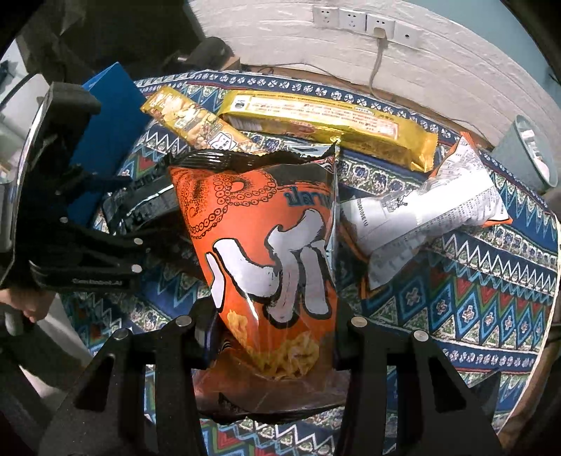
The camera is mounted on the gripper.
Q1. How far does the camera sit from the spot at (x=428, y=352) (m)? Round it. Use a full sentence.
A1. Looking through the camera, the spot at (x=428, y=352) is about 0.05 m away.

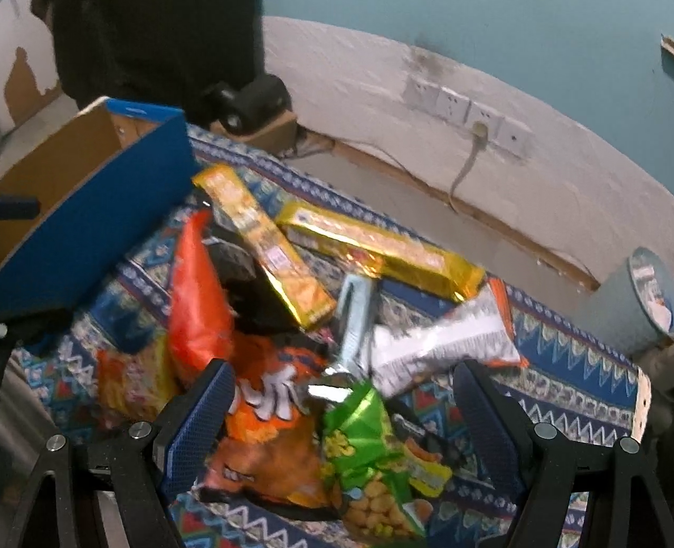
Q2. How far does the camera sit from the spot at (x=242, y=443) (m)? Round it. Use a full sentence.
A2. Looking through the camera, the spot at (x=242, y=443) is about 0.19 m away.

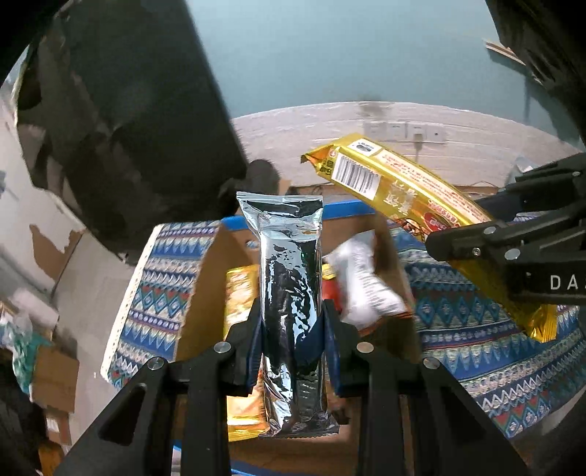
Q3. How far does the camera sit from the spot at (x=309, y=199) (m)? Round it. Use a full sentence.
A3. Looking through the camera, the spot at (x=309, y=199) is about 0.13 m away.

